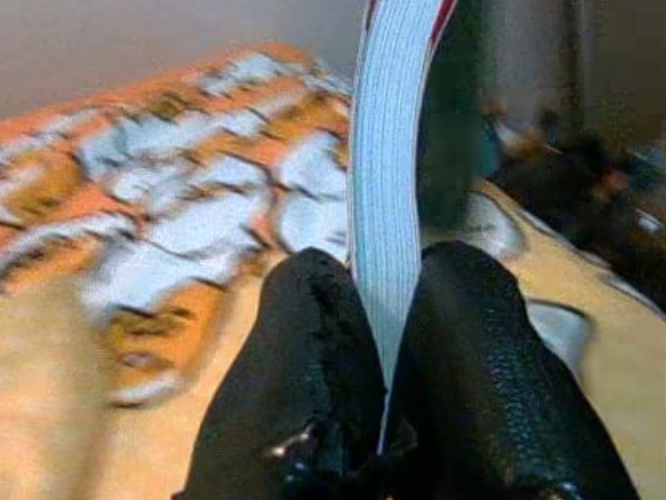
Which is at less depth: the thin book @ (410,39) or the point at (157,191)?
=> the thin book @ (410,39)
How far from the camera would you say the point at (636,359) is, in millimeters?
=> 371 mm
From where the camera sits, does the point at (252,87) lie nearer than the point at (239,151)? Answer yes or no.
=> no
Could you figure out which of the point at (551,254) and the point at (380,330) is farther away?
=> the point at (551,254)
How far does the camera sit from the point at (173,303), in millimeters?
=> 491 mm
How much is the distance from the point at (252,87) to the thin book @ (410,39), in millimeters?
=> 927 mm
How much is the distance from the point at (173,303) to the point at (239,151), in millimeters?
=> 302 mm
